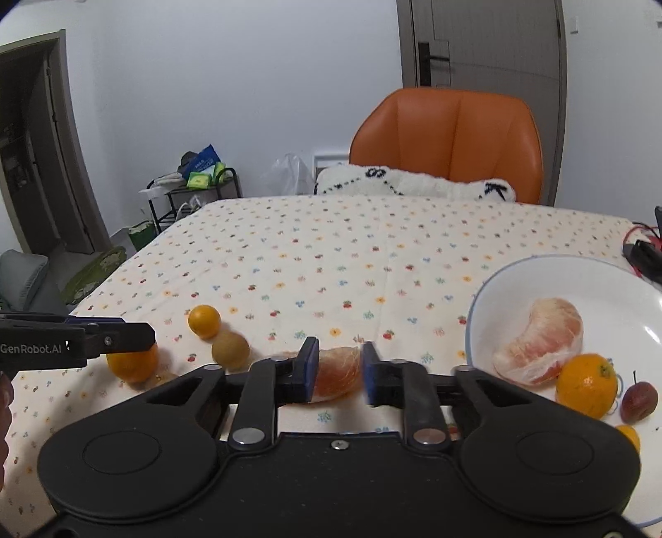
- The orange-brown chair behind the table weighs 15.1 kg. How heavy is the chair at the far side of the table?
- 15.1 kg
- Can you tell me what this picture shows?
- A black robot gripper reaches over a table with a patterned cloth, where pieces of fruit lie about and in a dish, with a chair and doors in the background.
- What's the depth to pixel column 381, row 389, in m? Answer in a sentence.
- The picture puts pixel column 381, row 389 at a depth of 0.094 metres.
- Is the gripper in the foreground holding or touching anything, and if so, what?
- Apparently a peeled citrus segment between its jaws
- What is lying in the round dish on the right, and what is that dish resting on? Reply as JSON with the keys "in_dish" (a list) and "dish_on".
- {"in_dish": ["peeled citrus segment", "orange citrus fruit", "dark red fruit with a stem", "small orange fruit"], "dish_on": "table with a patterned cloth"}
